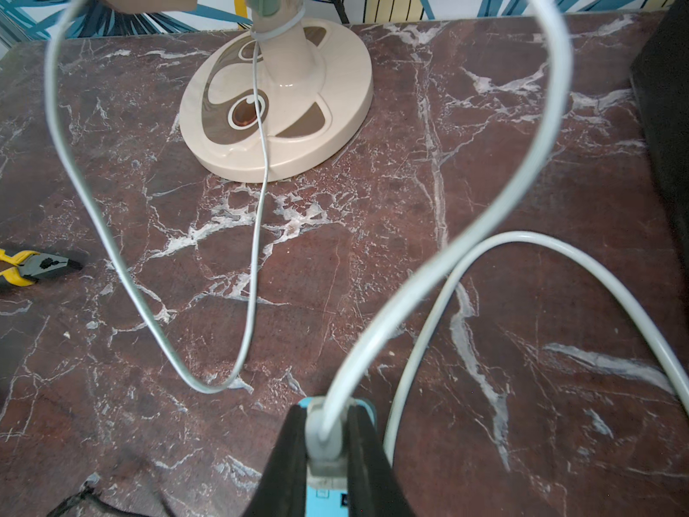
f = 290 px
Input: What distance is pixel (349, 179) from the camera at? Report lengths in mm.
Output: around 273 mm
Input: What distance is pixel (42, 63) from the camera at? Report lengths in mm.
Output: around 449 mm
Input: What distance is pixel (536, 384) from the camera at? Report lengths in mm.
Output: around 194 mm
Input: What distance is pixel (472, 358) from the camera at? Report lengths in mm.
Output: around 204 mm
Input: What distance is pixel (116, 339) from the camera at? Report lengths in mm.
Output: around 244 mm
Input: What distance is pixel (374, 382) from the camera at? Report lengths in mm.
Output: around 206 mm
